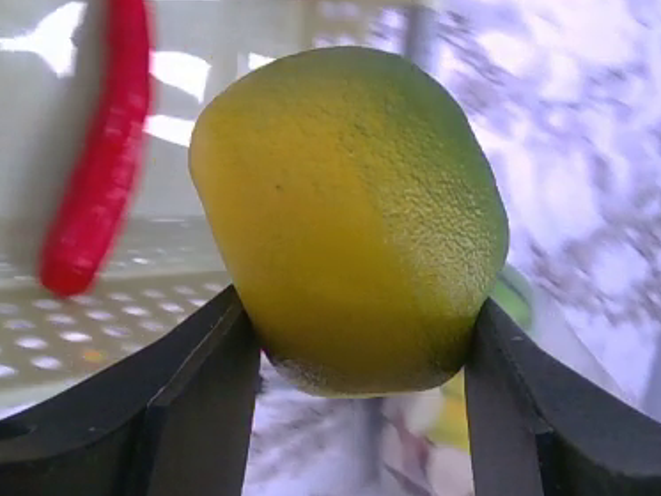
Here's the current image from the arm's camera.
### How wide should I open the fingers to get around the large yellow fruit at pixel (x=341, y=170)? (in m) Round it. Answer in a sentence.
The true width of the large yellow fruit at pixel (x=341, y=170) is 0.05m.

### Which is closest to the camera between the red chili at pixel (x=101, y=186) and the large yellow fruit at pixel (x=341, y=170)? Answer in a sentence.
Of the red chili at pixel (x=101, y=186) and the large yellow fruit at pixel (x=341, y=170), nearest the camera position is the large yellow fruit.

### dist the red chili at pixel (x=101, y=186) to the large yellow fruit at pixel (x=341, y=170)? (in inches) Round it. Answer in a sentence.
The real-world distance between the red chili at pixel (x=101, y=186) and the large yellow fruit at pixel (x=341, y=170) is approximately 7in.

